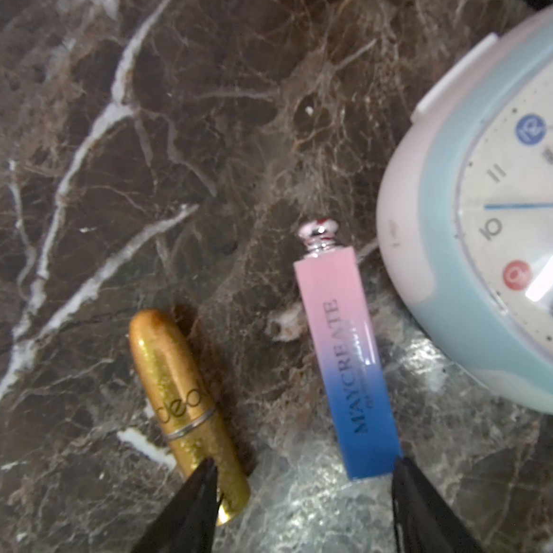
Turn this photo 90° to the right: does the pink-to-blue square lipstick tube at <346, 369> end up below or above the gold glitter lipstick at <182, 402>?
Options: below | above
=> below
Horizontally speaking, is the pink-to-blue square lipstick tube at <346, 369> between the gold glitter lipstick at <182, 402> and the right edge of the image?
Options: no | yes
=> yes
